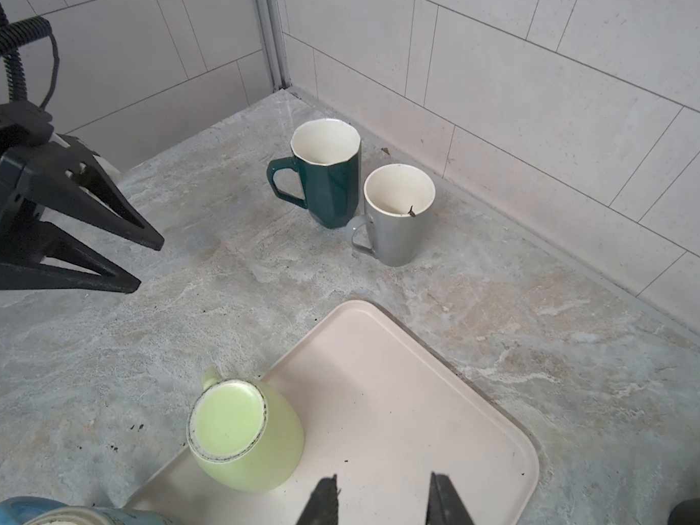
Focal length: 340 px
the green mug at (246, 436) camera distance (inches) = 10
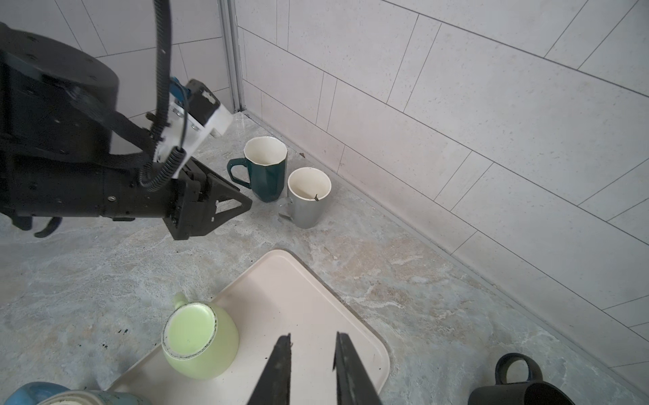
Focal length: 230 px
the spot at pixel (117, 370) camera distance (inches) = 12
